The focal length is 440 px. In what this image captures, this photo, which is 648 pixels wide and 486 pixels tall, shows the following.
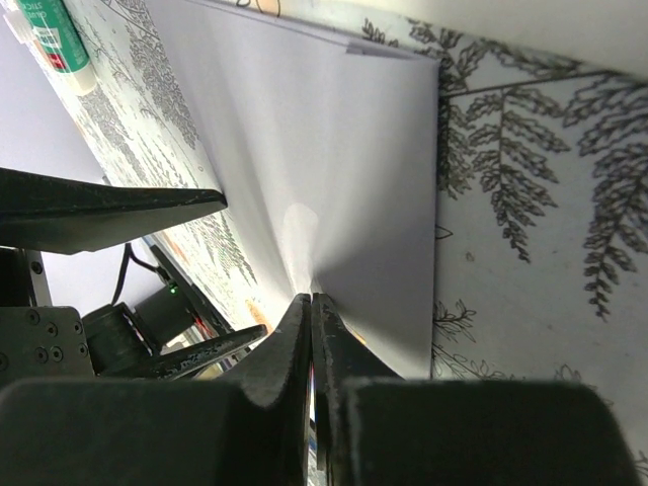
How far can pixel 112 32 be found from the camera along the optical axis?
18.1 cm

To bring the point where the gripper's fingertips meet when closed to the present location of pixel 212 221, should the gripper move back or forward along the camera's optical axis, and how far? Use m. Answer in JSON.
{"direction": "forward", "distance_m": 0.079}

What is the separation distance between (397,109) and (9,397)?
0.203 ft

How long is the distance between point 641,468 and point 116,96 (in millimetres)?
273

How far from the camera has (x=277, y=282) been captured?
0.192 metres

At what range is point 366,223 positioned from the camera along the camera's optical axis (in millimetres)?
100

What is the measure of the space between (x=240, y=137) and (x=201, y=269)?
248mm

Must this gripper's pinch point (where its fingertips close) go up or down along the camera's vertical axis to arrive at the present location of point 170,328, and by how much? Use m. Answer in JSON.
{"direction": "down", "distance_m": 0.085}

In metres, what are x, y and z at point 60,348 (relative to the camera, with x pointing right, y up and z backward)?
(-0.106, -0.042, -0.172)

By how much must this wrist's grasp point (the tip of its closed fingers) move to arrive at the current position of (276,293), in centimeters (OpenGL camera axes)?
(-1.8, -0.3, -5.3)

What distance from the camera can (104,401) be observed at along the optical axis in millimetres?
32

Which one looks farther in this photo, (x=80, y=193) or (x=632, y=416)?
(x=80, y=193)

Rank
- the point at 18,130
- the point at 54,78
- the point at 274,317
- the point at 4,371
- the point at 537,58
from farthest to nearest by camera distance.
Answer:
the point at 18,130
the point at 54,78
the point at 274,317
the point at 4,371
the point at 537,58

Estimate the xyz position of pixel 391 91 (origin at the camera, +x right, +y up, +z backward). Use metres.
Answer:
(0.011, 0.024, -0.069)

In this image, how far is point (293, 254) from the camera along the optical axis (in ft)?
0.502

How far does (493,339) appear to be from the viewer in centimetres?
8.7

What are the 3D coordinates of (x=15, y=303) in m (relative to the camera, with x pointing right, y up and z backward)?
(-0.125, -0.024, -0.173)

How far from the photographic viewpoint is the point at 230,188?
0.169m

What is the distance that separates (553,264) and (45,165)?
0.768 m

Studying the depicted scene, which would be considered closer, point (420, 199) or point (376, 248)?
point (420, 199)

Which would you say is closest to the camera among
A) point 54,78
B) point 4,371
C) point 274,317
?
point 4,371

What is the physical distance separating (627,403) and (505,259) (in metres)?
0.029

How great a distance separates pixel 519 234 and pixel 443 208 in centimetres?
1.4

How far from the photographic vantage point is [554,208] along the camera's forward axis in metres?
0.059

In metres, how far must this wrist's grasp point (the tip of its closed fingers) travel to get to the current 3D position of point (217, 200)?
0.060

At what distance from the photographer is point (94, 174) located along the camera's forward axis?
2.360ft

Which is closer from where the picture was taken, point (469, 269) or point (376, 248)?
point (469, 269)
